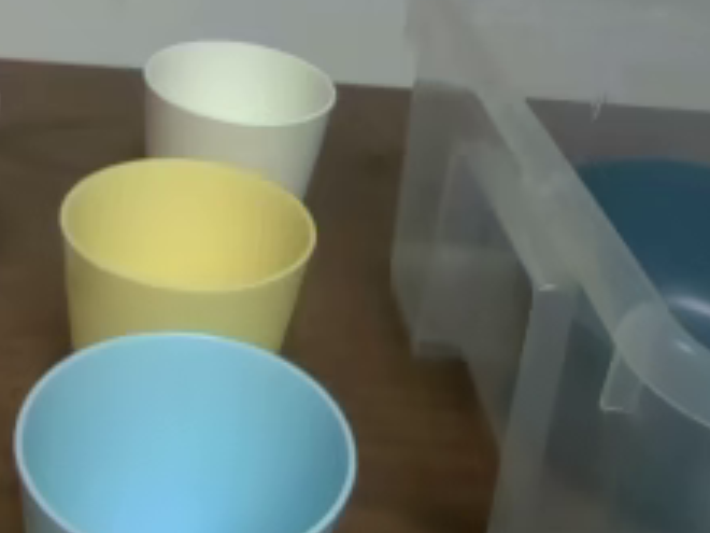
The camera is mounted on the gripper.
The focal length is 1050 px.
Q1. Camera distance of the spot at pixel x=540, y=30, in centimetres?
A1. About 42.5 centimetres from the camera.

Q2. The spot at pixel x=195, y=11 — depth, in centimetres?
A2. 58.5 centimetres.

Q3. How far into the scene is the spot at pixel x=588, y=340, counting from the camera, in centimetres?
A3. Maybe 23.3 centimetres.

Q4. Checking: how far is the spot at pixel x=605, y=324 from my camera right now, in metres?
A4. That's 0.216 metres.

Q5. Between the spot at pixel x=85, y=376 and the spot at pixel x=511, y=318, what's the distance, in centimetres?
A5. About 13.6 centimetres.

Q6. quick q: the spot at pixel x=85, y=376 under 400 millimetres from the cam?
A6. yes

